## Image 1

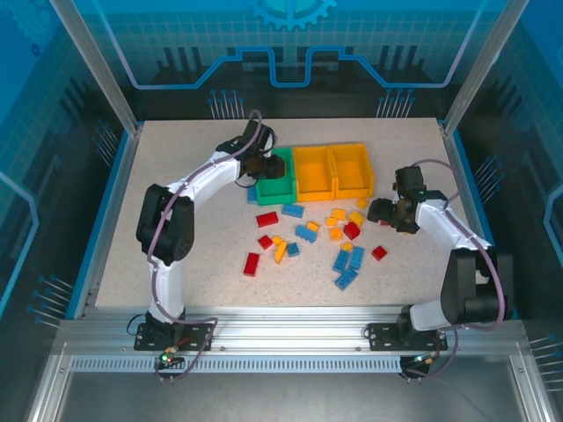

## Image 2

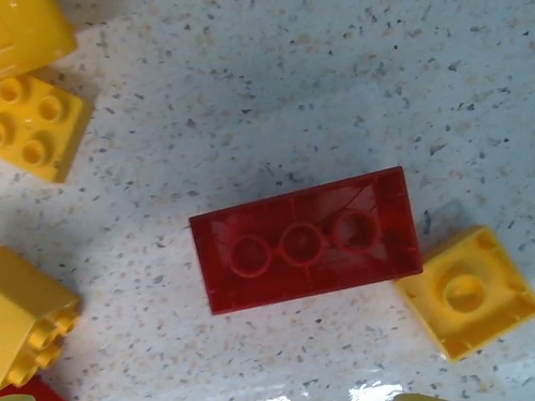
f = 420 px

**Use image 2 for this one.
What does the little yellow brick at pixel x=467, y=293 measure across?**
roughly 3.1 cm

